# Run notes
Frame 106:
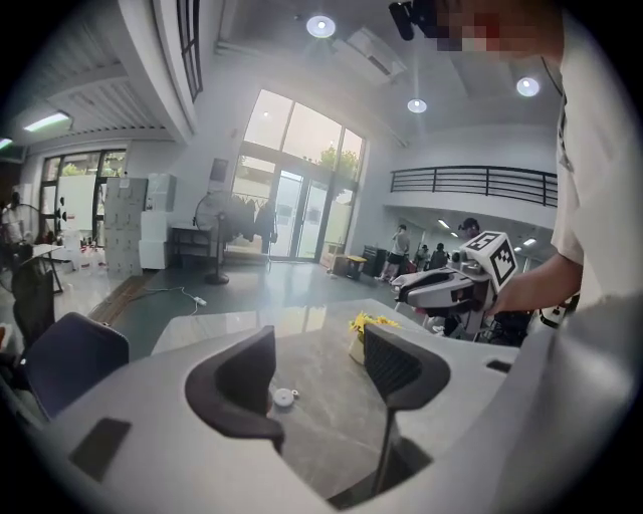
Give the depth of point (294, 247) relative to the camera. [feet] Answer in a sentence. It's 14.0 ft away.
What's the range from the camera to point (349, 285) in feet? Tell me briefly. 11.5 ft.
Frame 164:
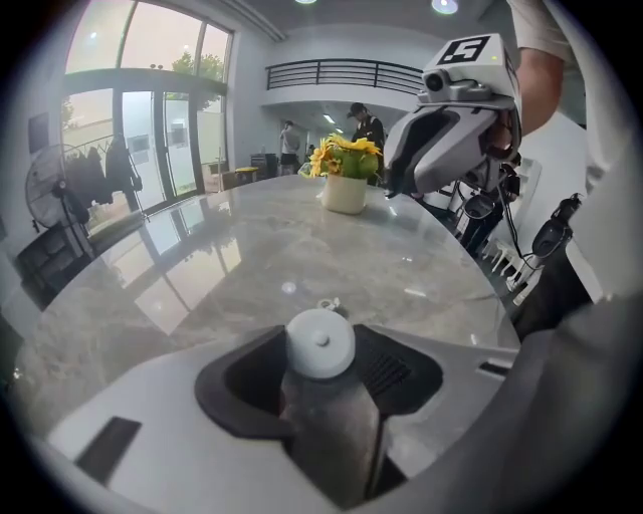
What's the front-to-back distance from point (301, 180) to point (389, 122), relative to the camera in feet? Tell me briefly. About 9.9 ft.
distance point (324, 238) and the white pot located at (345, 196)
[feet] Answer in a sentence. That's roughly 0.5 ft.
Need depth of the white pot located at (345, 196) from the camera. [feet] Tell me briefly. Depth: 1.0 ft.
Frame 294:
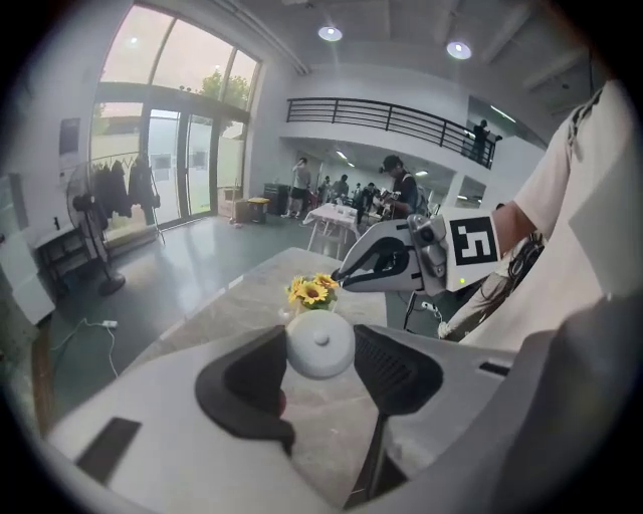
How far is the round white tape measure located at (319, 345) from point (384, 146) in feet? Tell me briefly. 16.0 ft
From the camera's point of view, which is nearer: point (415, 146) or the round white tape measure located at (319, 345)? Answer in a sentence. Pretty sure it's the round white tape measure located at (319, 345).
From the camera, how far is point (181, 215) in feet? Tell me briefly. 8.7 ft.
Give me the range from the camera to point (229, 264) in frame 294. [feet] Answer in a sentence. It's 6.6 ft away.
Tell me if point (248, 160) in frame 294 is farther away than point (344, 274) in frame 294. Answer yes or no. Yes
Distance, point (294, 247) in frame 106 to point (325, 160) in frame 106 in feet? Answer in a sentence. It comes to 8.9 ft.
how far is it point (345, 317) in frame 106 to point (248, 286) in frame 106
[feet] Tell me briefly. Around 7.0 ft, point to point.
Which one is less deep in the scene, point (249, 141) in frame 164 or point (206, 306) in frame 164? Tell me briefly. Point (206, 306) in frame 164, it seems.
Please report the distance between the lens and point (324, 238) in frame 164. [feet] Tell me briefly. Roughly 0.8 ft.
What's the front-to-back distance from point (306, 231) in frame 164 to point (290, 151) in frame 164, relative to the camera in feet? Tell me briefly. About 10.2 ft further away.
